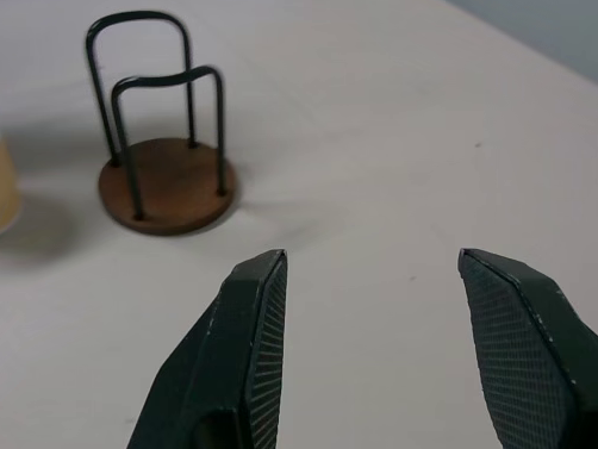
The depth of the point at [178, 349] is 7.2 cm.
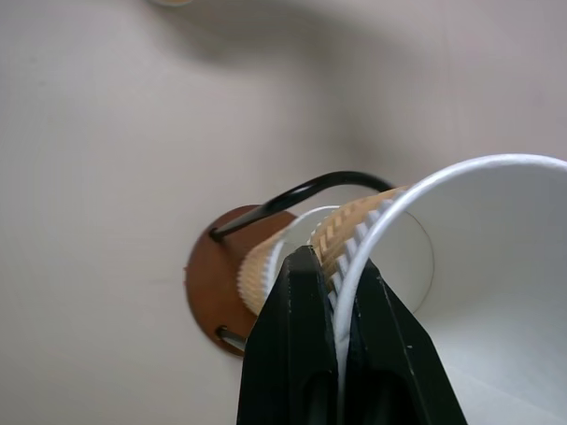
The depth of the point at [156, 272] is 24.4 cm.
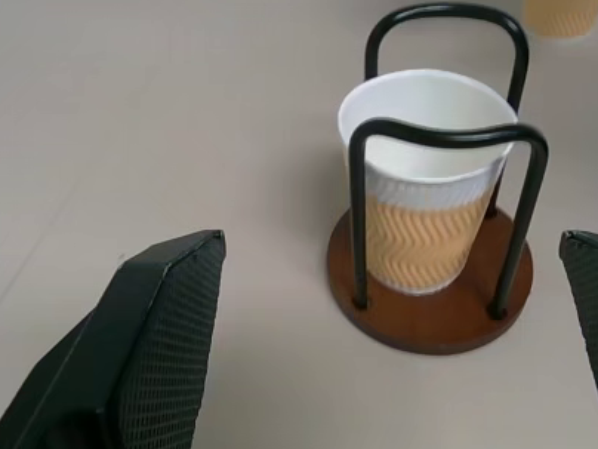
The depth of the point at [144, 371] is 6.8 cm.
